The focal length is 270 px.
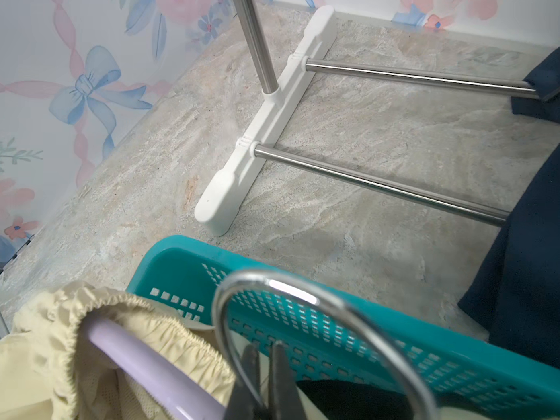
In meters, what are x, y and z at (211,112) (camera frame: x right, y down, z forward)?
(-0.121, -0.158, 0.465)

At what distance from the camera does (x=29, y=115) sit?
423mm

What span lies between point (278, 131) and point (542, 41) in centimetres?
37.9

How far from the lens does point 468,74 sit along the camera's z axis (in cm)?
38.0

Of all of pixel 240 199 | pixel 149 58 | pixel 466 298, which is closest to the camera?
pixel 466 298

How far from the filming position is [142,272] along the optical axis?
0.241m

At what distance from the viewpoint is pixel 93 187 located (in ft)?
1.506

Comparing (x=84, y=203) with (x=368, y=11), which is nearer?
(x=84, y=203)

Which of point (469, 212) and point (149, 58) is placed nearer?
point (469, 212)

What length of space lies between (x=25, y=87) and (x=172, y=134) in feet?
0.730

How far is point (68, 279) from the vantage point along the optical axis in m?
0.392

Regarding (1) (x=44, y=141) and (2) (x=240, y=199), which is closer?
(2) (x=240, y=199)

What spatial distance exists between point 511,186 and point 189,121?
0.465 metres

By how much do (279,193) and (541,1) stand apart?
0.409m

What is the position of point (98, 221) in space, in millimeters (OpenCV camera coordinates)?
(-293, 17, 424)

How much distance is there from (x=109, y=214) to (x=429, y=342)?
17.78 inches

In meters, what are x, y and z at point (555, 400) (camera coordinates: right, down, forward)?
(0.154, 0.100, 0.159)

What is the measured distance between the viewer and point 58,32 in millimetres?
408

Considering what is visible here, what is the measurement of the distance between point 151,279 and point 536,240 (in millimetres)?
302

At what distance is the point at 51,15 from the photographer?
39.3cm

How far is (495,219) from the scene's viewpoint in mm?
288

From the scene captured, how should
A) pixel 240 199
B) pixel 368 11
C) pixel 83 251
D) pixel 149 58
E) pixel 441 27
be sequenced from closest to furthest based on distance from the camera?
pixel 240 199 → pixel 83 251 → pixel 441 27 → pixel 368 11 → pixel 149 58

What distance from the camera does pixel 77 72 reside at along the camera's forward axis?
1.472ft
